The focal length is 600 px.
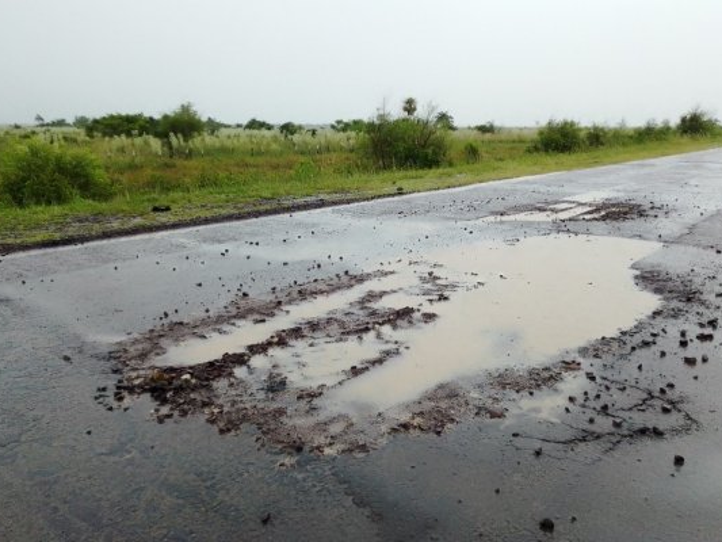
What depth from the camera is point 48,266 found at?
8782 millimetres

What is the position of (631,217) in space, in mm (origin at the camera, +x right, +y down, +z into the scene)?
(5779, -1142, 12668)

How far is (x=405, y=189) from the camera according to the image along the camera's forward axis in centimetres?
1772

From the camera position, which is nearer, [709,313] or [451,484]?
[451,484]

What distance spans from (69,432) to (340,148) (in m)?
30.9

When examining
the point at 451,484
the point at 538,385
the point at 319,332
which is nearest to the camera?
the point at 451,484

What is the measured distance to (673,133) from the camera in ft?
165

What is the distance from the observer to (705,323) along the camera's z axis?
6155 mm

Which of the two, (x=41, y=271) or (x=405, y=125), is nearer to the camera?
(x=41, y=271)

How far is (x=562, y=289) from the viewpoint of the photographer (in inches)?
296

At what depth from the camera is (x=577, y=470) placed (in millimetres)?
3641

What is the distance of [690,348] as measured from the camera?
552 centimetres

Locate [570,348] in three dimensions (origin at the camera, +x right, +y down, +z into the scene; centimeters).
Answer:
(197, 73, 557)

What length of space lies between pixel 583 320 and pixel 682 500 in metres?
3.16

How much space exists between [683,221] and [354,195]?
8029mm

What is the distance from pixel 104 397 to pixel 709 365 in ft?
16.6

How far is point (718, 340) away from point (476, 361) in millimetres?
2440

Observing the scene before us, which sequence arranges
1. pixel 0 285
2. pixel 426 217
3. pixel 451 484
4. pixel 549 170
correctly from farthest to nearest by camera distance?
pixel 549 170
pixel 426 217
pixel 0 285
pixel 451 484

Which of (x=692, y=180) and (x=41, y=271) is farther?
(x=692, y=180)

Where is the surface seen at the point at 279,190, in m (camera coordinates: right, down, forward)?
(-2.32, -2.30, 17.04)

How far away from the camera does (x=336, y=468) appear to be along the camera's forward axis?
3.69 metres

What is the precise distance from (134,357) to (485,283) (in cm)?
441

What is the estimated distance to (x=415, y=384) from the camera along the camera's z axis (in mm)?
4890
